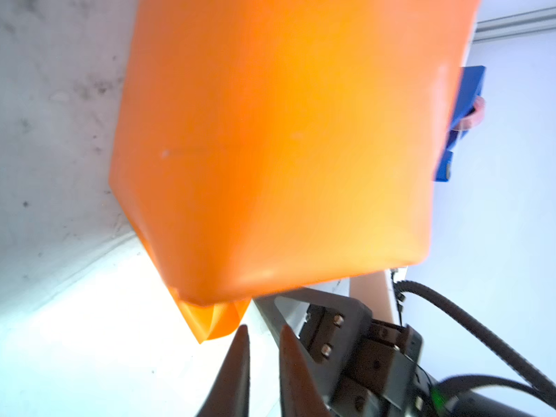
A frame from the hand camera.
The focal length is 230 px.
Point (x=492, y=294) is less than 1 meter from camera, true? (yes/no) yes
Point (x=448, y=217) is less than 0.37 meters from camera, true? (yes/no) no
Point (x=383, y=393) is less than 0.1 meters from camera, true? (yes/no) no
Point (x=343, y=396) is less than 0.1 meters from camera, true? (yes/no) no
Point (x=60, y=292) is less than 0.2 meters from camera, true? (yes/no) yes
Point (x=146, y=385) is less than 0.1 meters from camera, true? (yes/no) no
